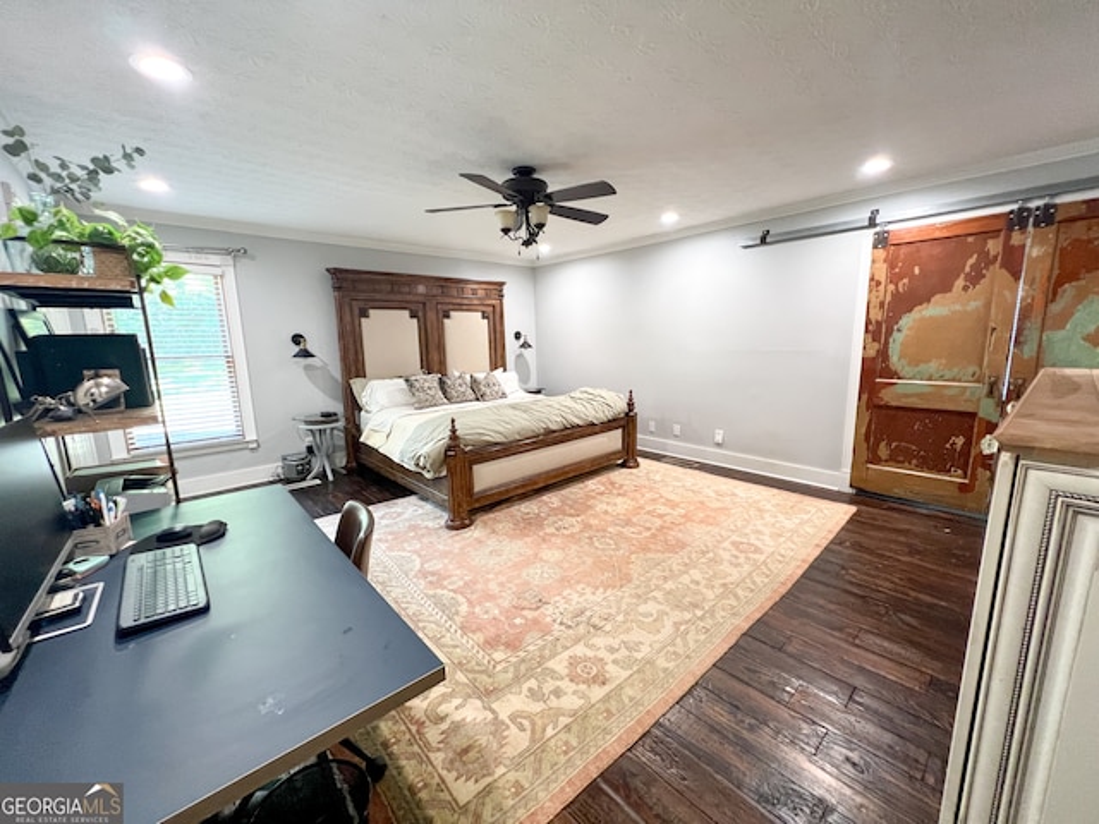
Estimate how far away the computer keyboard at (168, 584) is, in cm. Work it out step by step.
Opposite edges: (117, 612), (208, 593)
True span ≈ 23.5 cm
Span in pixels = sqrt((208 - 117)^2 + (612 - 593)^2) = 93 px
Focal length ≈ 440 px
Depth = focal length * true span / span in pixels = 440 * 23.5 / 93 = 111.2 cm
